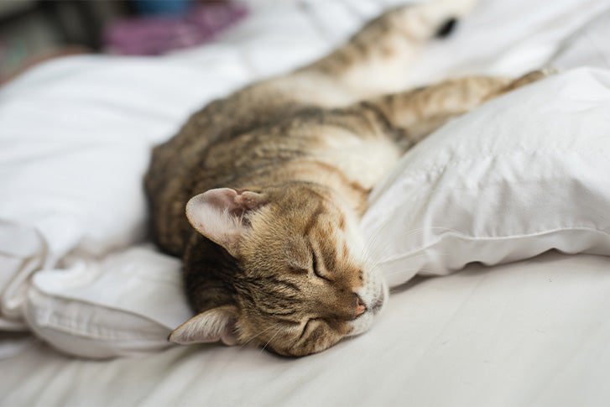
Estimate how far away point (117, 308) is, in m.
0.533
